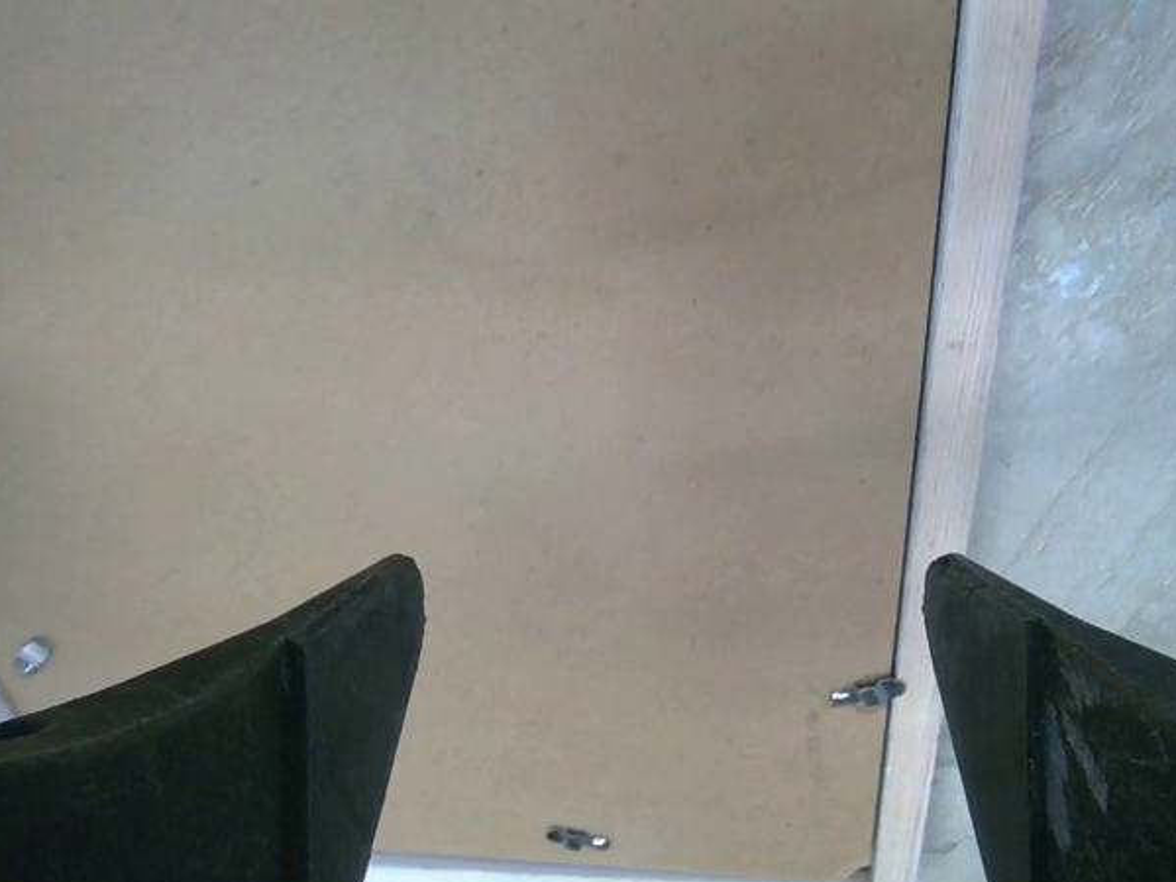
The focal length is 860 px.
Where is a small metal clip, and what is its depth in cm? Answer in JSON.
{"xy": [872, 692], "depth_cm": 27.1}
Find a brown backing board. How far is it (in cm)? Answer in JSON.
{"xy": [334, 283], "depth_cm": 22.0}
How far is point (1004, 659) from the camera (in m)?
0.114
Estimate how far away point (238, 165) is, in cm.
20.7
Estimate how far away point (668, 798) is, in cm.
30.4
